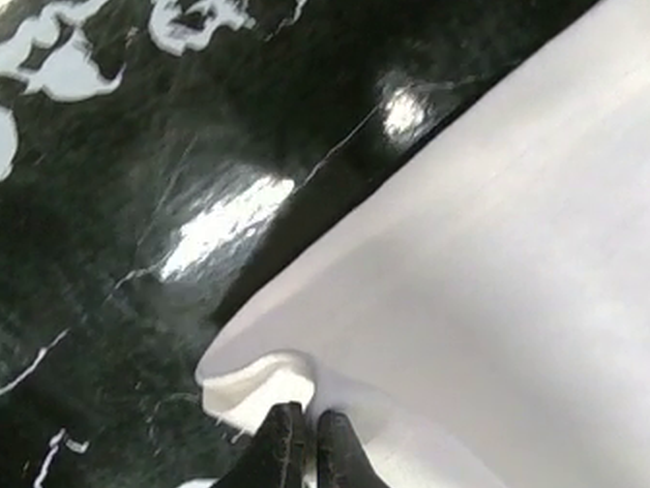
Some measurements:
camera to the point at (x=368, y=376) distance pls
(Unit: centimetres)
22.7 centimetres

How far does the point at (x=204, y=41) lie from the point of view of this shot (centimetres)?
18.6 centimetres

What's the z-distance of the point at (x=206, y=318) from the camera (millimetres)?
219 millimetres

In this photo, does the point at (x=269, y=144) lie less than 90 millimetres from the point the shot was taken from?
No

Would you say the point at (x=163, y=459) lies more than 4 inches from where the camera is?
Yes

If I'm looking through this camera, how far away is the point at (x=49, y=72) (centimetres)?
18.9 centimetres

